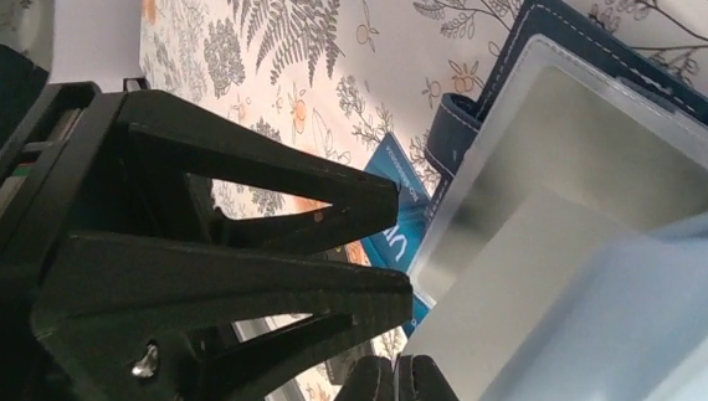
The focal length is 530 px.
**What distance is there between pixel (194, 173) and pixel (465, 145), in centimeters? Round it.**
8 cm

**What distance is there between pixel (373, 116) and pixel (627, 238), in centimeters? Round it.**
13 cm

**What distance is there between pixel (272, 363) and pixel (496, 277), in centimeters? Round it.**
6 cm

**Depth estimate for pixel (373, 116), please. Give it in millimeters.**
227 mm

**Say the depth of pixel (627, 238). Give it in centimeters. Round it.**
12 cm

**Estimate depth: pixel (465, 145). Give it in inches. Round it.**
6 in

